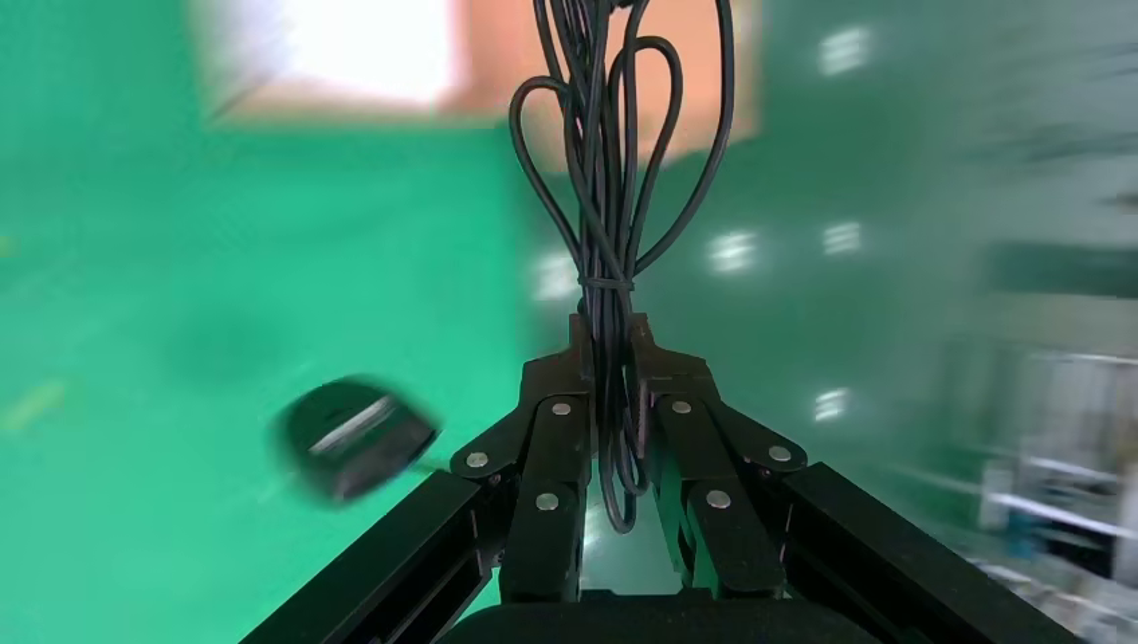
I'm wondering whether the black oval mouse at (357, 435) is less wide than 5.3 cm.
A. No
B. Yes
A
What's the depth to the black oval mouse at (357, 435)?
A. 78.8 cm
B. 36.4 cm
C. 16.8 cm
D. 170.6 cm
B
